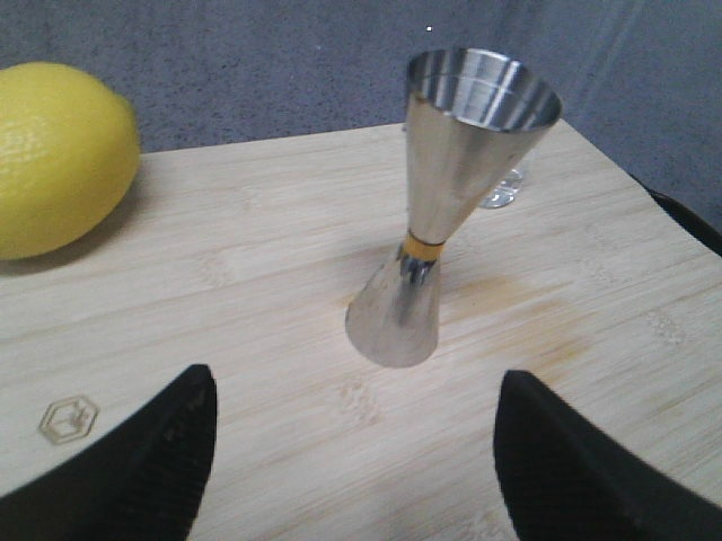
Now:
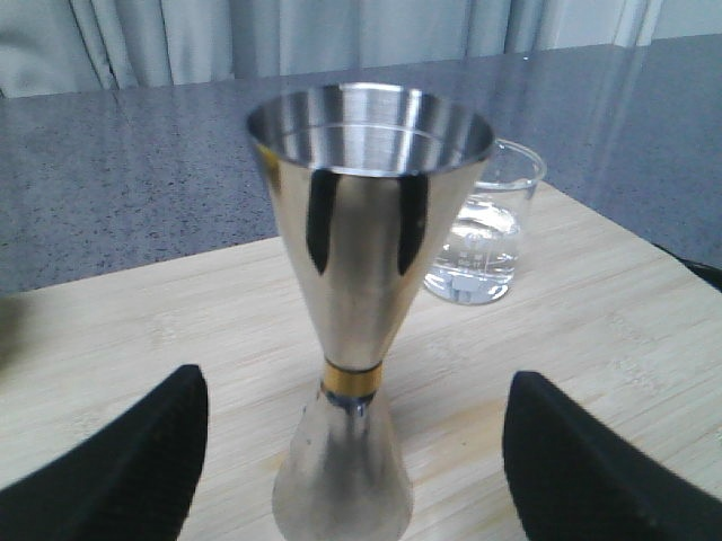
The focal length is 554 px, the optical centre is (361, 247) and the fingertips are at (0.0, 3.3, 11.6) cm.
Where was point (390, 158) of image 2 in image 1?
[485, 106]
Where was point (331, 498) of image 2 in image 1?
[394, 325]
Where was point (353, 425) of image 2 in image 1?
[417, 280]
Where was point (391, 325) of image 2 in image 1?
[460, 220]
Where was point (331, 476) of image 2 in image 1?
[398, 311]
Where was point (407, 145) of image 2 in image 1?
[499, 100]
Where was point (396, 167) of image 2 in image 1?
[487, 114]
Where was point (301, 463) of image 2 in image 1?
[377, 301]
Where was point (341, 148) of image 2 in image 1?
[454, 92]
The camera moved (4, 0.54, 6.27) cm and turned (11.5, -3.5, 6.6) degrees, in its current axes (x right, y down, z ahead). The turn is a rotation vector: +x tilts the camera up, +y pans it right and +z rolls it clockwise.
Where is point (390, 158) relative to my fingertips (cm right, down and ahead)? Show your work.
In image 1: (485, 106)
Lens distortion: small
Without the rotation = (485, 106) rotated by (-11.5, 3.5, -6.6) degrees = (506, 204)
Disparity in x = 506 - 390 = 116 px
Pixels from centre = 506 - 361 = 145 px
Depth = (focal length × move right - pixels from centre × move ahead) / disparity = (554 × 4 - 145 × 6.27) / 116 = (2216 - 909.15) / 116 = 1306.85 / 116 = 11.3 cm
Right of the camera = (x - centre x) × depth / focal length = (390 - 361) × 11.3 / 554 = 0.6 cm
Down from the camera = (y - centre y) × depth / focal length = (158 - 247) × 11.3 / 554 = -1.8 cm
From the fingertips = (right, down, depth) - fingertips = (0.6, -1.8, 11.3) - (0.0, 3.3, 11.6) = (0.6, -5.1, -0.3) cm
Between the fingers? no
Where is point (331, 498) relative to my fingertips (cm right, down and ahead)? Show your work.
In image 1: (394, 325)
Lens distortion: small
Without the rotation = (394, 325) rotated by (-11.5, 3.5, -6.6) degrees = (447, 437)
Disparity in x = 447 - 331 = 116 px
Pixels from centre = 447 - 361 = 86 px
Depth = (focal length × move right - pixels from centre × move ahead) / disparity = (554 × 4 - 86 × 6.27) / 116 = (2216 - 539.22) / 116 = 1676.78 / 116 = 14.5 cm
Right of the camera = (x - centre x) × depth / focal length = (331 - 361) × 14.5 / 554 = -0.8 cm
Down from the camera = (y - centre y) × depth / focal length = (498 - 247) × 14.5 / 554 = 6.6 cm
From the fingertips = (right, down, depth) - fingertips = (-0.8, 6.6, 14.5) - (0.0, 3.3, 11.6) = (-0.8, 3.3, 2.9) cm
Between the fingers? no
